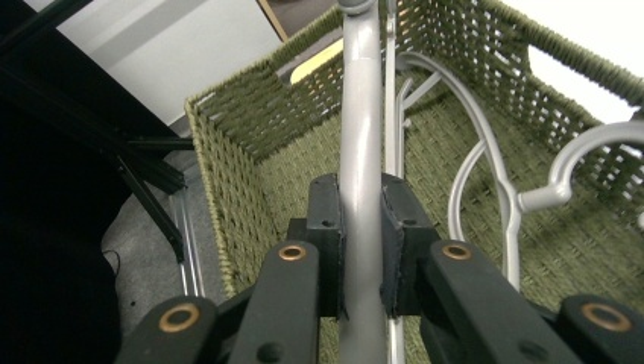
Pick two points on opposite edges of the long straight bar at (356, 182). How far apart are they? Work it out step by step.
Real size ~ 1.3 cm
Edges: (340, 182), (380, 182)
Size in pixels = 380 - 340 = 40 px
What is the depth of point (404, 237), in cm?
8.0
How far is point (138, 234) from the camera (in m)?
1.223
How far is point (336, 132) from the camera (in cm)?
37.6
